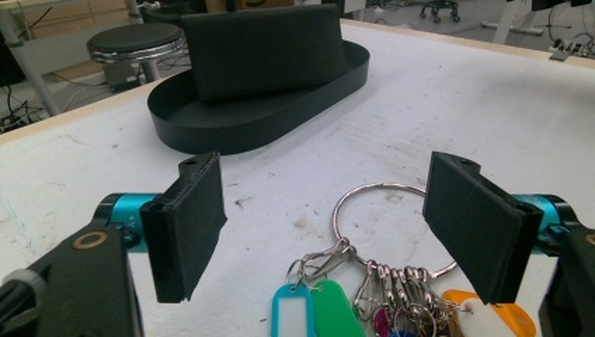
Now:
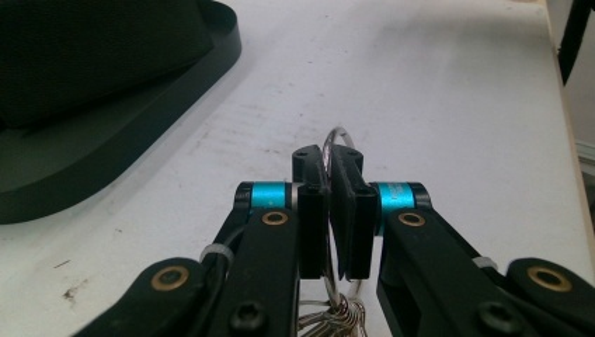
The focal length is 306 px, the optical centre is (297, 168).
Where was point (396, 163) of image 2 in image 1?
[503, 174]
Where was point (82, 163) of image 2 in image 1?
[258, 122]
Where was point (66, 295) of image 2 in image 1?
[236, 203]
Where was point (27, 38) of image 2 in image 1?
[231, 43]
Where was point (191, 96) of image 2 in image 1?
[329, 101]
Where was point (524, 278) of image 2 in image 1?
on the gripper
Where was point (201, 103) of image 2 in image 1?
[334, 108]
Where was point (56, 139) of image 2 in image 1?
[227, 113]
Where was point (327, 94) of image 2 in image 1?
[440, 119]
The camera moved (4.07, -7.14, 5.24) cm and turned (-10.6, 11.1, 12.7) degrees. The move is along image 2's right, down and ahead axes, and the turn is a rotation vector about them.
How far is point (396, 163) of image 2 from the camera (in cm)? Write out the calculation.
Match in image 1: (503, 174)
Lens distortion: small
With the camera's turn undone = (503, 174) rotated by (10.6, -11.1, -12.7) degrees = (421, 83)
Shift in y = 83 - 163 = -80 px
Pixels from centre = 83 - 168 = -85 px
Depth = (focal length * move down - pixels from centre * move ahead) / shift = (306 * (-7.14) - (-85) * 5.24) / (-80) = (-2184.84 - (-445.4)) / (-80) = -1739.44 / (-80) = 21.7 cm
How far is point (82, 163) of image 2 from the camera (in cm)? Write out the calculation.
Match in image 1: (258, 122)
Lens distortion: small
With the camera's turn undone = (258, 122) rotated by (10.6, -11.1, -12.7) degrees = (176, 76)
Shift in x = 176 - 82 = 94 px
Pixels from centre = 176 - 297 = -121 px
Depth = (focal length * move right - pixels from centre * move ahead) / shift = (306 * 4.07 - (-121) * 5.24) / 94 = (1245.42 - (-634.04)) / 94 = 1879.46 / 94 = 20.0 cm
